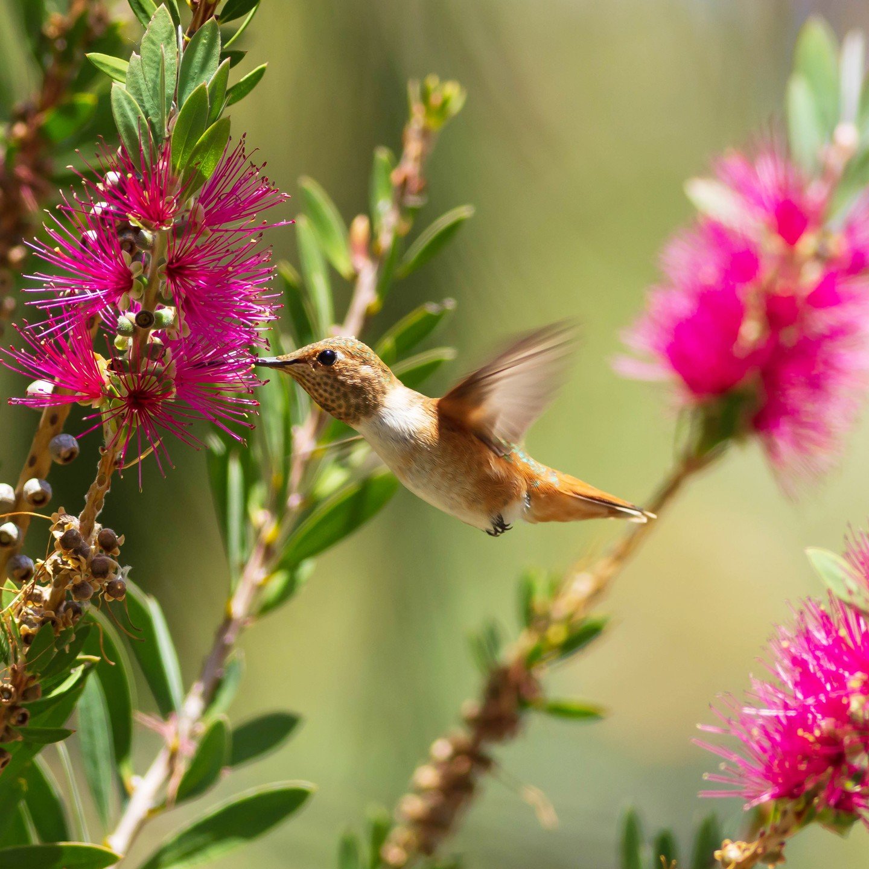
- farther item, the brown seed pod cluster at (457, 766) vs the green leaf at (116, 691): The brown seed pod cluster
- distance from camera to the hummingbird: 11.7 in
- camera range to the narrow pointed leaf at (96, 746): 9.7 in
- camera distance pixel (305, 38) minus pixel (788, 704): 4.0 in
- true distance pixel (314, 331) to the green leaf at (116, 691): 3.3 in
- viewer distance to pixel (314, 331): 11.1 in
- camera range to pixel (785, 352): 13.7 in
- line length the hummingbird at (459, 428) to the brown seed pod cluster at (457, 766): 3.1 in
